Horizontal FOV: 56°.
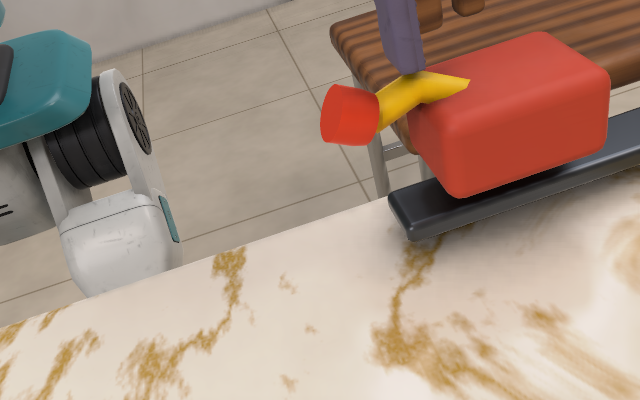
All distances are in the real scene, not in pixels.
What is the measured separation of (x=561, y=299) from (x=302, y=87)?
6.331 ft

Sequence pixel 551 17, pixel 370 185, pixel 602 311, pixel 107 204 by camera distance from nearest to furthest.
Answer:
pixel 602 311
pixel 107 204
pixel 551 17
pixel 370 185

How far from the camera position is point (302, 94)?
210.0 cm

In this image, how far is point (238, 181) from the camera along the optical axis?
1.774 meters

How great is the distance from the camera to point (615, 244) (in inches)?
11.28

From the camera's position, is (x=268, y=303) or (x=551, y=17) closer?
(x=268, y=303)

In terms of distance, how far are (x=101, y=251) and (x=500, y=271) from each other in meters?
0.546

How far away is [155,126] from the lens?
2163 mm

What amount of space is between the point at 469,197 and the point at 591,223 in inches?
2.39

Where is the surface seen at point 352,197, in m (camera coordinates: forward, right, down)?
(1.596, 0.085, -0.007)

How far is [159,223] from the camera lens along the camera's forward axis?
730mm

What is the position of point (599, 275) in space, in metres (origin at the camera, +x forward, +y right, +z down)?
(0.275, 0.126, 0.034)

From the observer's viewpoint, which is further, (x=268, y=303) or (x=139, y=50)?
(x=139, y=50)

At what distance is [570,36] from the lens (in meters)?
0.947

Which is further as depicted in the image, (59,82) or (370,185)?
(370,185)

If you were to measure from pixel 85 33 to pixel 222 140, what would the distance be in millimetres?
1158

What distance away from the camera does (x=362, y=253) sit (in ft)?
1.051

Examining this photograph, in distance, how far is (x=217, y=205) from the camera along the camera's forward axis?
1.705m

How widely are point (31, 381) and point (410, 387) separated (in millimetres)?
188

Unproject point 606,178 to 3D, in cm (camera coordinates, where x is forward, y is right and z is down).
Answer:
(32.3, 15.2, -1.1)

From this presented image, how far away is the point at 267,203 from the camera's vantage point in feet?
5.443

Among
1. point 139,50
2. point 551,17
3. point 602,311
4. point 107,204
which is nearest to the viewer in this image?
point 602,311

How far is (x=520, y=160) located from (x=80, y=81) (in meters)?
0.582
